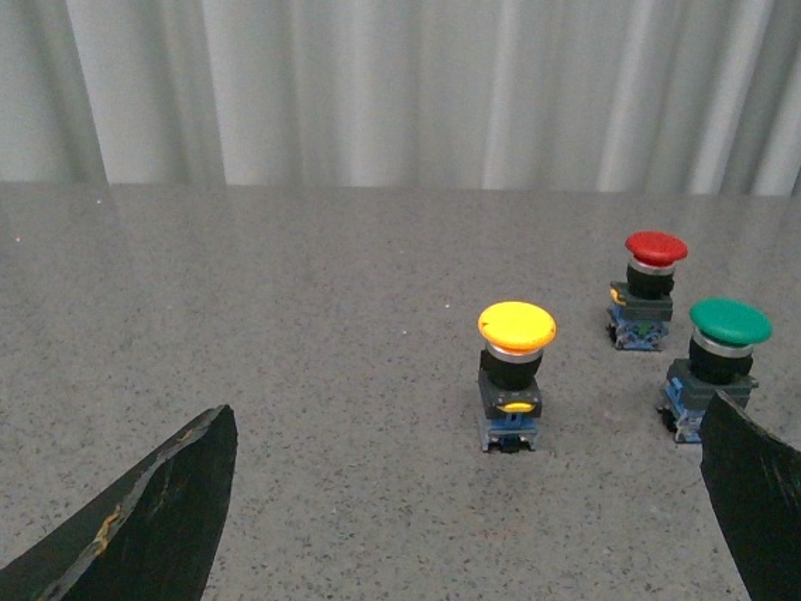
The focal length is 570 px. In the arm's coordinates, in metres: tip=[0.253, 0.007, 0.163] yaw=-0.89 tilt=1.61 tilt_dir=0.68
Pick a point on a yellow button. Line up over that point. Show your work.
Yellow button: pixel (515, 326)
Spot straight below the gripper: below the image
Gap right in the image ≈ 0.046 m
Gap up in the image ≈ 0.162 m
Image right, in the arm's axes = (cos(yaw), sin(yaw)) = (cos(-0.89), sin(-0.89)) = (0.629, -0.777)
Image up, in the arm's axes = (-sin(yaw), cos(yaw)) = (0.777, 0.629)
Move = gap right × image right + gap up × image up = 0.046 × (0.629, -0.777) + 0.162 × (0.777, 0.629) = (0.155, 0.066) m
New position = tip + move = (0.253, 0.007) + (0.155, 0.066) = (0.408, 0.073) m
Distance to move = √(0.155² + 0.066²) = 0.168 m
Lined up already (within 0.02 m)? 0.168 ≥ 0.02, so no
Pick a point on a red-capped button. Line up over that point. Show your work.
Red-capped button: pixel (656, 249)
Spot straight below the gripper: below the image
Gap right in the image ≈ 0.151 m
Gap up in the image ≈ 0.251 m
Image right, in the arm's axes = (cos(yaw), sin(yaw)) = (cos(-0.89), sin(-0.89)) = (0.629, -0.777)
Image up, in the arm's axes = (-sin(yaw), cos(yaw)) = (0.777, 0.629)
Move = gap right × image right + gap up × image up = 0.151 × (0.629, -0.777) + 0.251 × (0.777, 0.629) = (0.290, 0.041) m
New position = tip + move = (0.253, 0.007) + (0.290, 0.041) = (0.543, 0.048) m
Distance to move = √(0.290² + 0.041²) = 0.293 m
Lined up already (within 0.02 m)? 0.293 ≥ 0.02, so no
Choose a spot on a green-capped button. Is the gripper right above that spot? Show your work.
Green-capped button: pixel (728, 320)
Spot straight below the gripper: below the image
Gap right in the image ≈ 0.158 m
Gap up in the image ≈ 0.170 m
Image right, in the arm's axes = (cos(yaw), sin(yaw)) = (cos(-0.89), sin(-0.89)) = (0.629, -0.777)
Image up, in the arm's axes = (-sin(yaw), cos(yaw)) = (0.777, 0.629)
Move = gap right × image right + gap up × image up = 0.158 × (0.629, -0.777) + 0.170 × (0.777, 0.629) = (0.231, -0.016) m
New position = tip + move = (0.253, 0.007) + (0.231, -0.016) = (0.484, -0.009) m
Distance to move = √(0.231² + (-0.016)²) = 0.232 m
Lined up (within 0.02 m)? 0.232 ≥ 0.02, so no
